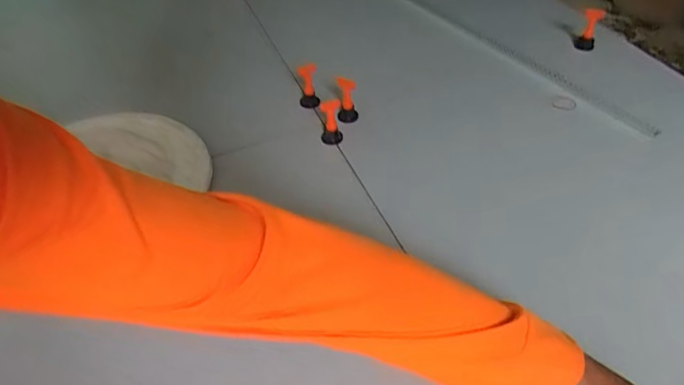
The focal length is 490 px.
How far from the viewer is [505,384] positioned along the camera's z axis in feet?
1.285

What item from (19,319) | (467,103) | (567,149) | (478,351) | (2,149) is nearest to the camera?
(2,149)

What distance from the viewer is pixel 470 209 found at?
859 millimetres

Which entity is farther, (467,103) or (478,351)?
(467,103)

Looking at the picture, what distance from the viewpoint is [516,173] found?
2.750ft

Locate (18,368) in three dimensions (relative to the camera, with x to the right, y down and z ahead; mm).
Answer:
(-310, 169, 472)

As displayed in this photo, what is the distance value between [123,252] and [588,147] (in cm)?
72.2

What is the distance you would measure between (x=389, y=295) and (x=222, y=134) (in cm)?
61.3

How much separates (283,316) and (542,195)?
60.8 centimetres

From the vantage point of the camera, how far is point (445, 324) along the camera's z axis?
14.76 inches

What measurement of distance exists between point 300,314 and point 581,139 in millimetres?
624

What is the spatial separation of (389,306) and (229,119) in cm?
65.0

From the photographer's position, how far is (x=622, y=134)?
75.3 centimetres

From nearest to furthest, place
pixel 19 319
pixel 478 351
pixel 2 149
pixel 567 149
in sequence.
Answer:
pixel 2 149
pixel 478 351
pixel 19 319
pixel 567 149

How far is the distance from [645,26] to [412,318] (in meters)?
1.147

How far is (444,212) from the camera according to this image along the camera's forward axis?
0.866 m

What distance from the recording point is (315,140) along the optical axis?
30.69 inches

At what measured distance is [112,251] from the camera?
0.254 metres

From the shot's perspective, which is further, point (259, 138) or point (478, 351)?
point (259, 138)

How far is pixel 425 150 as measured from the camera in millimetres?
914

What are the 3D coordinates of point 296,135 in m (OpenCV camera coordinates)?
(-0.075, -0.095, 0.817)

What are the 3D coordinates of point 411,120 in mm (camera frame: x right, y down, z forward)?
(124, -129, 879)

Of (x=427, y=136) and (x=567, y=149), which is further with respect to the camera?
(x=427, y=136)
